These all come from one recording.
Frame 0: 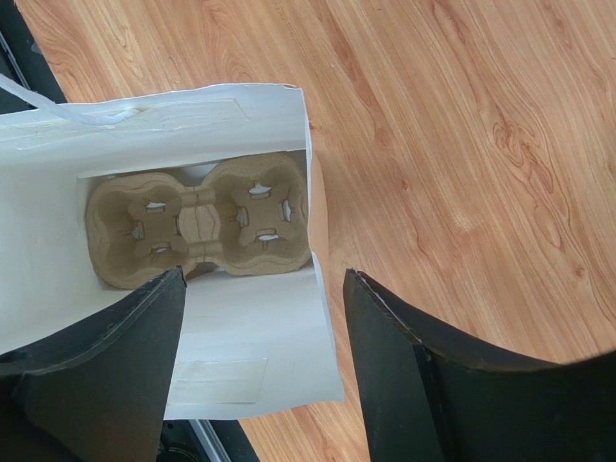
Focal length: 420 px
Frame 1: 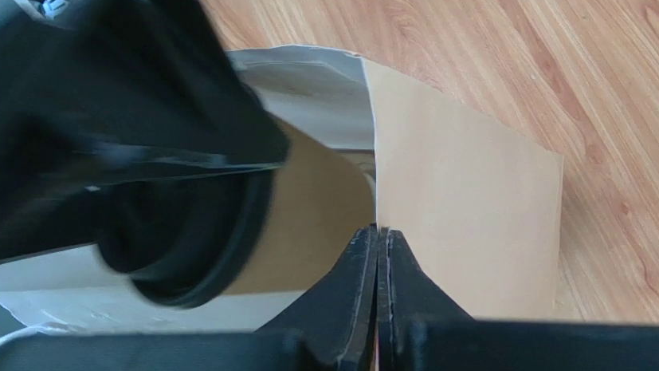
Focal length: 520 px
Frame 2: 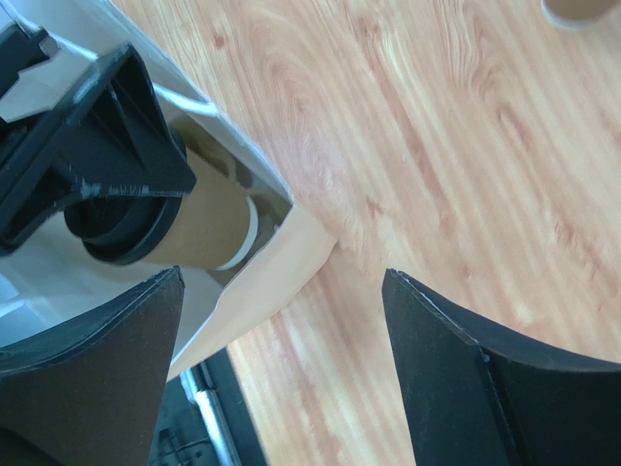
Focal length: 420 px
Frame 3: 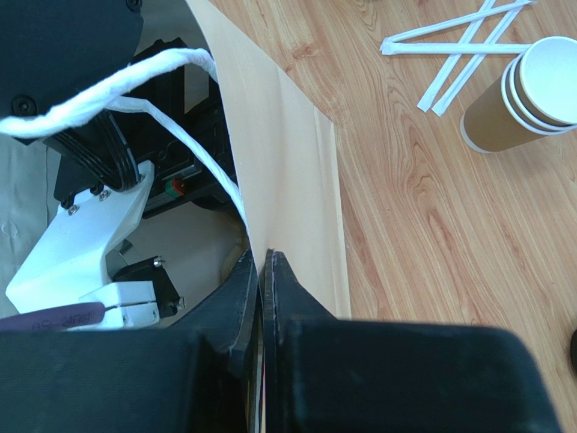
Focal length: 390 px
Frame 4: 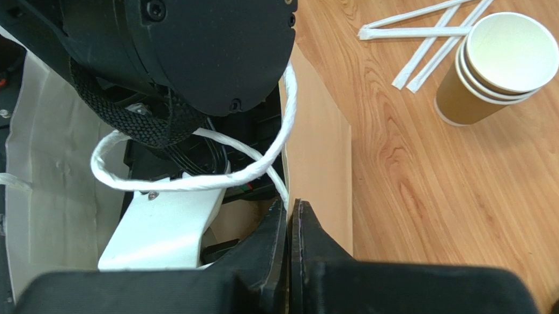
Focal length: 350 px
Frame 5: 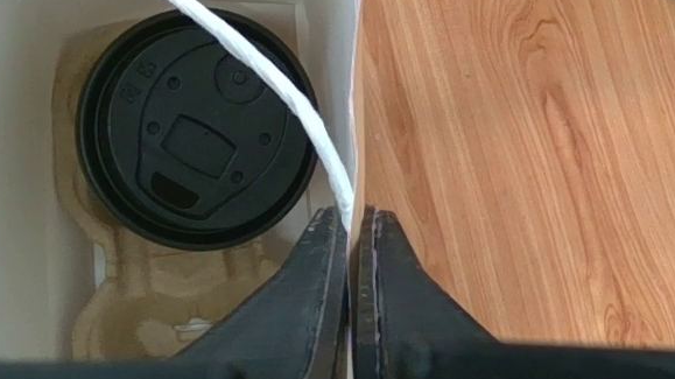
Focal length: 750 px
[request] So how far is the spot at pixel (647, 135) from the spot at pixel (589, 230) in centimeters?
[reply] Just about 7.1 centimeters.
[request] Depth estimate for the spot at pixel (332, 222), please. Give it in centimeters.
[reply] 13.4 centimeters or so.
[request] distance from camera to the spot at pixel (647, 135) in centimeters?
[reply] Its depth is about 44.2 centimeters.
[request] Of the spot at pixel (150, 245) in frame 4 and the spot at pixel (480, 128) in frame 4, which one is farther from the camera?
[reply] The spot at pixel (480, 128) in frame 4 is deeper.
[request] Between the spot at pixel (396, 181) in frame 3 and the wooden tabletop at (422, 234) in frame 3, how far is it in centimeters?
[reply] 6.7 centimeters or so.
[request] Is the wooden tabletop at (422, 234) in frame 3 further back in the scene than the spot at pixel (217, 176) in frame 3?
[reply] yes
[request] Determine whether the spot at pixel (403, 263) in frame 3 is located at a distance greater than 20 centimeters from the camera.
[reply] yes
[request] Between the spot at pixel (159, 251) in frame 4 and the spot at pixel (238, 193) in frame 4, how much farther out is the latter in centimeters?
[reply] Approximately 3.6 centimeters.
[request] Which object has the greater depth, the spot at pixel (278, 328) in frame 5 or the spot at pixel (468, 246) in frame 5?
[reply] The spot at pixel (468, 246) in frame 5 is farther.
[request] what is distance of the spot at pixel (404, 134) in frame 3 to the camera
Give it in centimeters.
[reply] Roughly 47.0 centimeters.
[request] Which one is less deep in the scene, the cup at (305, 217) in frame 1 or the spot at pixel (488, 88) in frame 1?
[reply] The cup at (305, 217) in frame 1 is in front.
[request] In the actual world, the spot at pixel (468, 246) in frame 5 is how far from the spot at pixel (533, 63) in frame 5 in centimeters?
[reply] I get 11.5 centimeters.
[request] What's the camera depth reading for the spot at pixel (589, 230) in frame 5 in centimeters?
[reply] 42.6 centimeters from the camera.
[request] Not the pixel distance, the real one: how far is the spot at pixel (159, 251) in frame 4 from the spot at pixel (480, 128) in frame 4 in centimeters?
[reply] Best guess: 42.1 centimeters.
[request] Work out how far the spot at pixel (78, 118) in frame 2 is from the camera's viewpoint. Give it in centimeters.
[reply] It's 13.8 centimeters away.
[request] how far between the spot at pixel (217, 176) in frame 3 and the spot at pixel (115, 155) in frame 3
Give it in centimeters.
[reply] Looks like 4.4 centimeters.
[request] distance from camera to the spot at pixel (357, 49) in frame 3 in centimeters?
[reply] It's roughly 48.1 centimeters from the lens.
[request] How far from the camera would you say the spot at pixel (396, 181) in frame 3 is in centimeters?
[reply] I'd estimate 45.6 centimeters.
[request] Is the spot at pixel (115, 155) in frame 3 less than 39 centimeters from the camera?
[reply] yes
